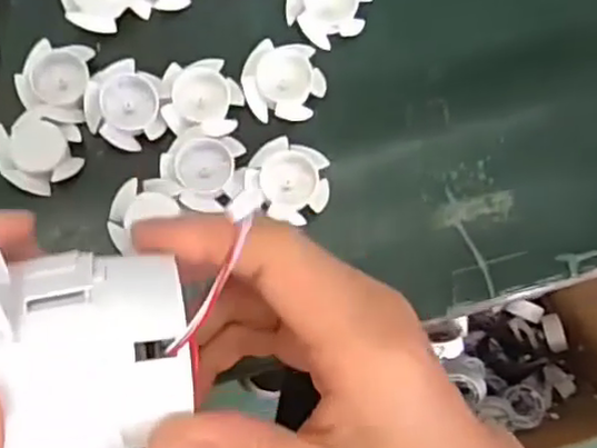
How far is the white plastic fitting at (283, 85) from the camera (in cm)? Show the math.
Endpoints: (240, 80), (326, 80)
True size ≈ 4.3 cm
Apparent size = 326 - 240 = 86 px
Focal length ≈ 710 px
Depth = focal length × true size / apparent size = 710 × 4.3 / 86 = 35.5 cm
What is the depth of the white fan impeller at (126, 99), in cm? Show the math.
Endpoints: (128, 58), (128, 151)
True size ≈ 4.5 cm
Apparent size = 151 - 58 = 93 px
Depth = focal length × true size / apparent size = 710 × 4.5 / 93 = 34.4 cm
